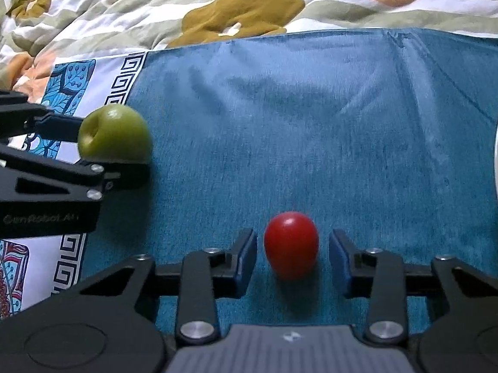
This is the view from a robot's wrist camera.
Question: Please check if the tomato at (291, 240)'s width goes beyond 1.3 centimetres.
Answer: yep

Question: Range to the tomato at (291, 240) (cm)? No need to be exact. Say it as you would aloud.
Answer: fourteen centimetres

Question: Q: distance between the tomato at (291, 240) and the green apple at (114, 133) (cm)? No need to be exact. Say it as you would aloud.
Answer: thirteen centimetres

